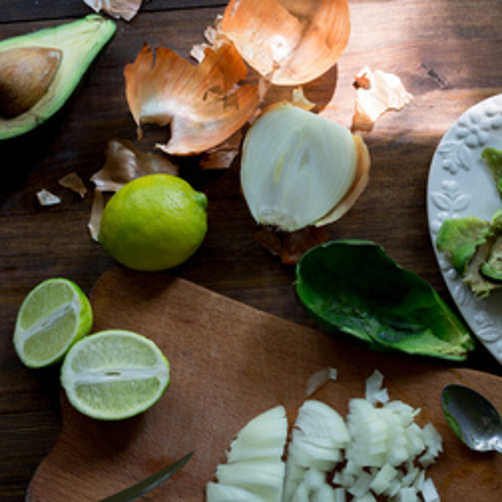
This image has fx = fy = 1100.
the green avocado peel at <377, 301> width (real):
4.8 centimetres
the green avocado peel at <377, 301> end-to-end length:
10.9 centimetres
